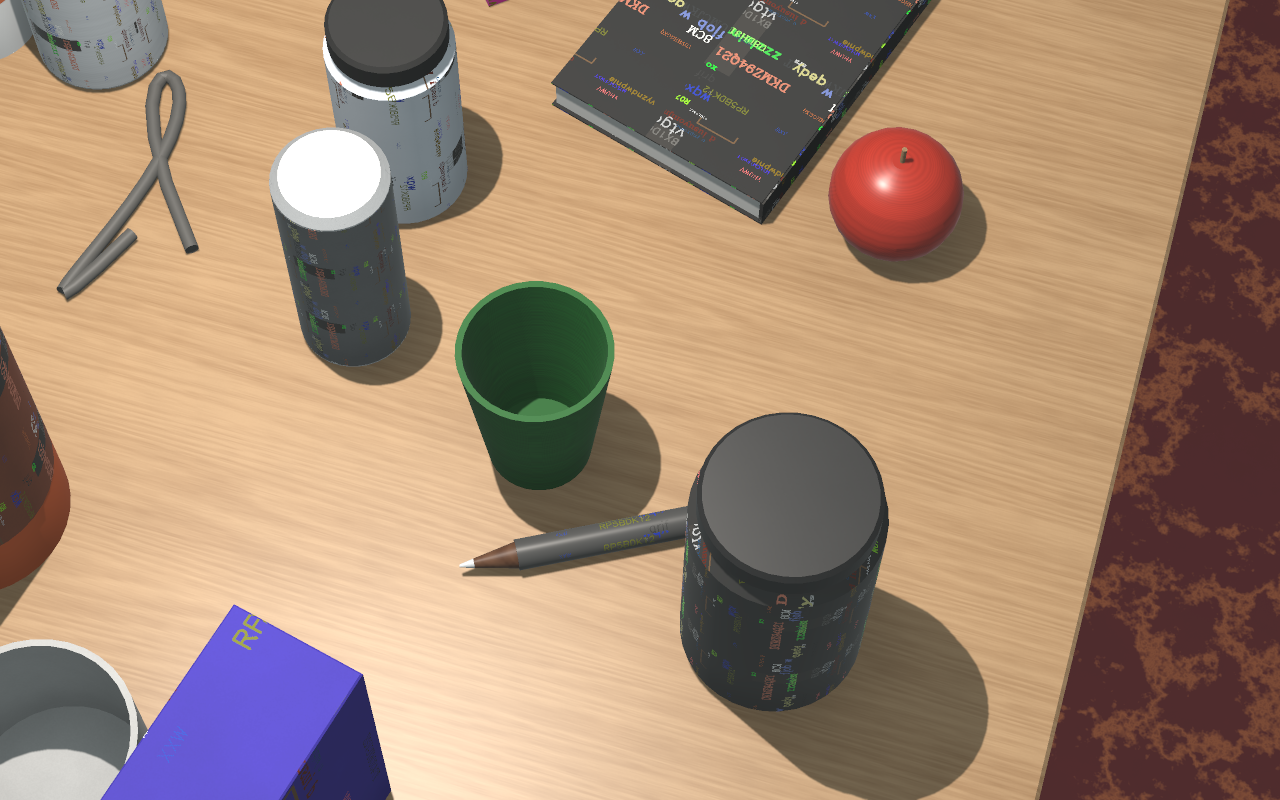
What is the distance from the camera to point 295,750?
957 millimetres

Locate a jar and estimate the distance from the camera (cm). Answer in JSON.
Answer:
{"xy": [401, 95], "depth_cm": 112.9}

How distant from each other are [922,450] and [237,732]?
1.235 ft

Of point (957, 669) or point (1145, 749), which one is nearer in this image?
point (957, 669)

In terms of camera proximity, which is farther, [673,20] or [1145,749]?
[1145,749]

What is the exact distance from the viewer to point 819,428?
3.347 feet

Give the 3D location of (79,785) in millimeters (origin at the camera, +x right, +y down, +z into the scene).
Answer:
(-246, 169, 1096)

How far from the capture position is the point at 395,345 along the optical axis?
3.910ft

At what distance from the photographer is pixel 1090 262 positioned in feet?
4.025

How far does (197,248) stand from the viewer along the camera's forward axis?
1.223 metres

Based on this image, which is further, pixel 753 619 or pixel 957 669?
pixel 957 669

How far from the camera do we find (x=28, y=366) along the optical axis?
47.00 inches

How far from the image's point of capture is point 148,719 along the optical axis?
43.86 inches

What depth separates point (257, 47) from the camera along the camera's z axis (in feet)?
4.195

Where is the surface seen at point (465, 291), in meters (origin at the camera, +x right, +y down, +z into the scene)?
(-0.085, -0.053, 1.215)

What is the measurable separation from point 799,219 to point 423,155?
192mm

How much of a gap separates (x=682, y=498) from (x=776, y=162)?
7.08 inches

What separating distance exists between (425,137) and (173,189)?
5.83 inches
